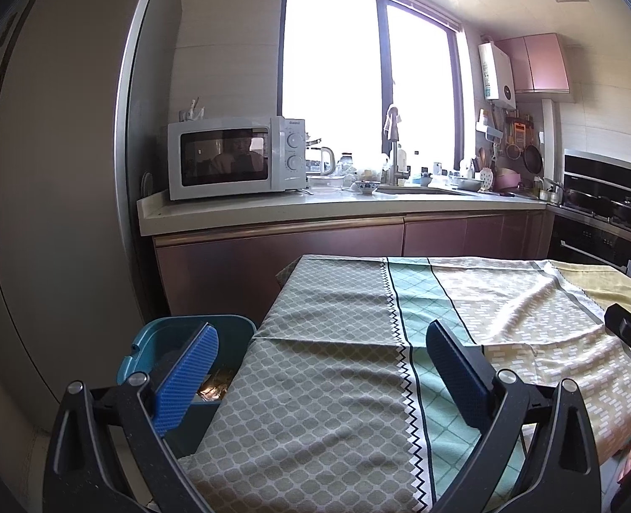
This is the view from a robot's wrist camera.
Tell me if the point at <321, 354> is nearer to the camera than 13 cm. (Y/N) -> N.
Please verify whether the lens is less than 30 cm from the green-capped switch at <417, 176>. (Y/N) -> Not in the image.
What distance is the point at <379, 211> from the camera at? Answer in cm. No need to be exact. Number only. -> 72
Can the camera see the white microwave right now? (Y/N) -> Y.
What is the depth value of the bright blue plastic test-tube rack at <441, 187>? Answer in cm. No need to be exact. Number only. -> No bright blue plastic test-tube rack in this image.
